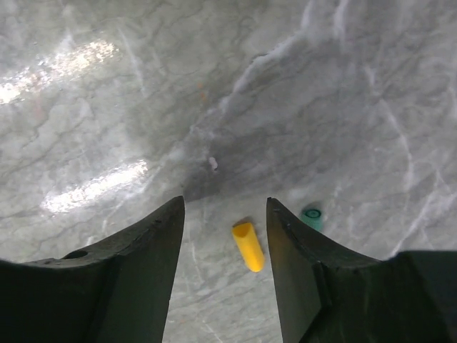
how wide would u say the yellow cap is
Answer in a sentence.

I'd say 0.5 in.

Along the viewing direction, how far away is the yellow cap? Answer in a sentence.

It's roughly 6.4 in from the lens.

